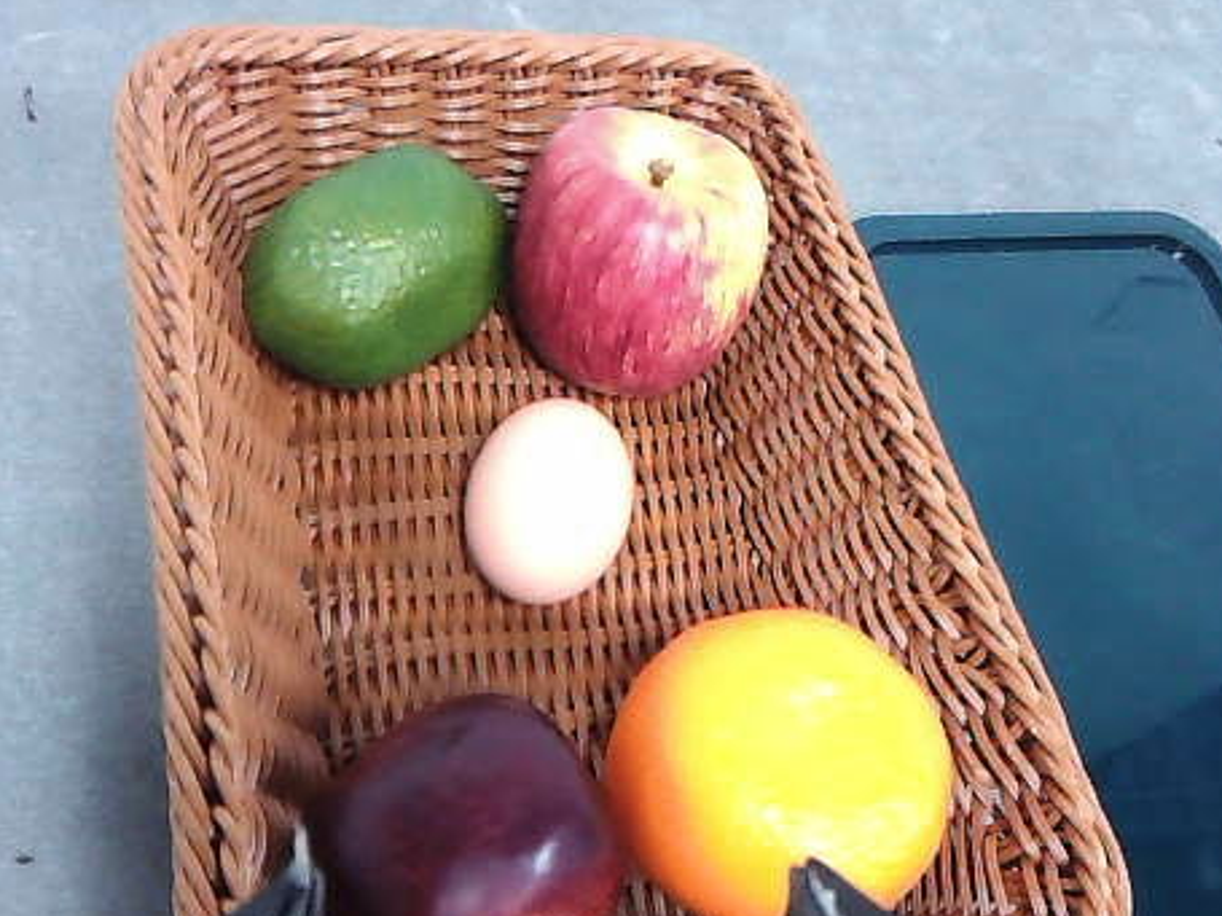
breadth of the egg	43 millimetres
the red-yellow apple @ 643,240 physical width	66 millimetres
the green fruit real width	53 millimetres
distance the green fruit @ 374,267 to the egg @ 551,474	70 millimetres
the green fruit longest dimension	76 millimetres
